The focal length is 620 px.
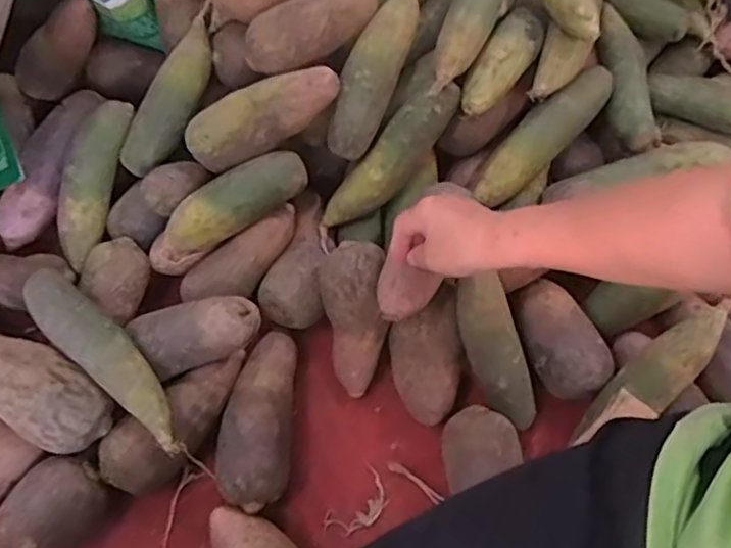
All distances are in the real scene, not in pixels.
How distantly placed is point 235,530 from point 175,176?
37.3 centimetres

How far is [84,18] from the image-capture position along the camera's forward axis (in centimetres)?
73.3

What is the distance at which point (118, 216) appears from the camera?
0.720 m

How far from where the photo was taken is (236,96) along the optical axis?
2.133ft

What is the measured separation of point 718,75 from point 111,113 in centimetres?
77.7

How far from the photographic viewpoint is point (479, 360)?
0.650 m

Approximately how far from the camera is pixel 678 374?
2.025ft

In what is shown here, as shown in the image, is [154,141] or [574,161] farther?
[574,161]

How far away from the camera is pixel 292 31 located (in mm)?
647

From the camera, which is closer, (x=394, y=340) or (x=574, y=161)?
(x=394, y=340)

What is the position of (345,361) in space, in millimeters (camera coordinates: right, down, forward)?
(-22, 96, 682)

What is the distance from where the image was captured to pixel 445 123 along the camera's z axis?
0.678 meters

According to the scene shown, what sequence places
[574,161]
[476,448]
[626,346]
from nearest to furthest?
[476,448], [626,346], [574,161]

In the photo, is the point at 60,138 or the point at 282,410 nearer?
the point at 282,410

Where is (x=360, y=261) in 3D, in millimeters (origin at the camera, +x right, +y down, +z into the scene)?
(-5, -12, 639)

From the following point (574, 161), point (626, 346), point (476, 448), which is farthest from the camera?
point (574, 161)

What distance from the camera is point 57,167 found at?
734mm

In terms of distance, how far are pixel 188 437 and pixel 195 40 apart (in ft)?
1.441

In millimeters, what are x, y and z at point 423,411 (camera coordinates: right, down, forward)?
(62, 148, 669)

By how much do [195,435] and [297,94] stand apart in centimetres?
36.5

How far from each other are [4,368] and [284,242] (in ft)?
1.005

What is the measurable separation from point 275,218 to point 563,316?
335mm

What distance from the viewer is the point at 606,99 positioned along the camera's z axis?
2.354ft
